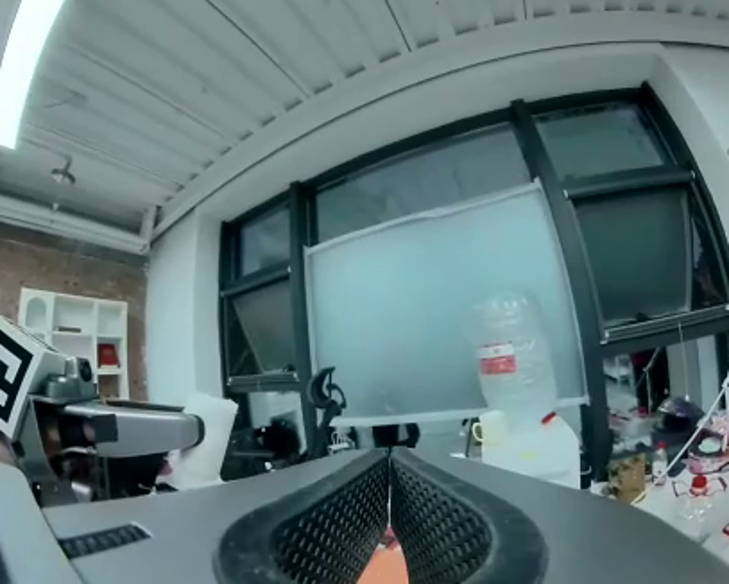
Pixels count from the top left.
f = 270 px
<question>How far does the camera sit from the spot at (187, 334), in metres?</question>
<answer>2.04 metres.</answer>
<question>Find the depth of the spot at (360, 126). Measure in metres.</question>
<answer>1.60 metres.</answer>
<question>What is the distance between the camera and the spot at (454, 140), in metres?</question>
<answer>1.65 metres.</answer>
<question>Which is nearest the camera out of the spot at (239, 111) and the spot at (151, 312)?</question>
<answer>The spot at (239, 111).</answer>
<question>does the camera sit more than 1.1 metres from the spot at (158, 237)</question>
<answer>Yes.</answer>
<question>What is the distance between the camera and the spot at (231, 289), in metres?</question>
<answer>2.21 metres.</answer>
